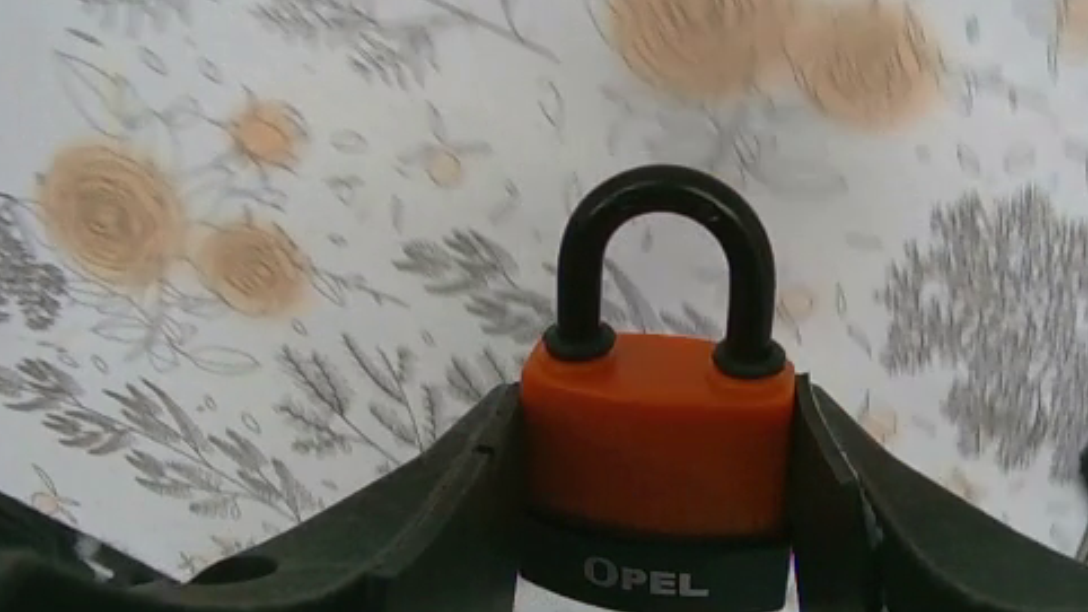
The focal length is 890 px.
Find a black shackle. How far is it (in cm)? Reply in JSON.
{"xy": [660, 188], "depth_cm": 12.2}
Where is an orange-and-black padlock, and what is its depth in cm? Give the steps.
Location: (655, 436)
Endpoints: (522, 391), (793, 391)
Span in the image = 793 − 522 = 271 px
Real span ≈ 4.0 cm
Depth = focal length × real span ÷ span in the image = 890 × 4.0 ÷ 271 = 13.1 cm
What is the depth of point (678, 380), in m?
0.131
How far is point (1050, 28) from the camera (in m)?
0.205
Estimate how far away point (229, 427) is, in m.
0.263
